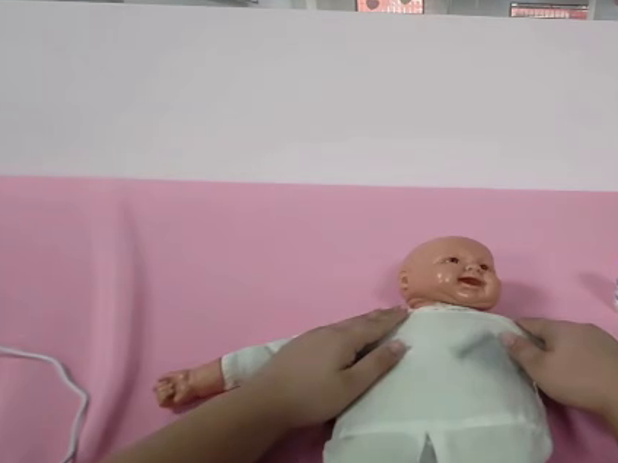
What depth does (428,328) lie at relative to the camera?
482 millimetres

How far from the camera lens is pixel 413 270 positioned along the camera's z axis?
0.53 metres

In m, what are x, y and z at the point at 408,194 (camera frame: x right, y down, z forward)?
(0.224, -0.109, 1.092)

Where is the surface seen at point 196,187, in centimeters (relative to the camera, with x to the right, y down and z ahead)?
(-22.4, -13.3, 112.9)

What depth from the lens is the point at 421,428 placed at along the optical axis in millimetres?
382

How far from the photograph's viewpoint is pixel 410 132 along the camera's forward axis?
103.9 cm

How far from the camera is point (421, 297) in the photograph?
51.4 centimetres

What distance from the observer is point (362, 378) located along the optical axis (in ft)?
1.45

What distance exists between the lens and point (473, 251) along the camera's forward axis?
1.720 ft

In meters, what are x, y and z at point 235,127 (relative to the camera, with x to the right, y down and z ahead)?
(-0.154, -0.301, 1.089)

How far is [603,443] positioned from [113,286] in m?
0.64

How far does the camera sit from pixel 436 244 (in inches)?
21.61

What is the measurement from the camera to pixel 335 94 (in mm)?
1004
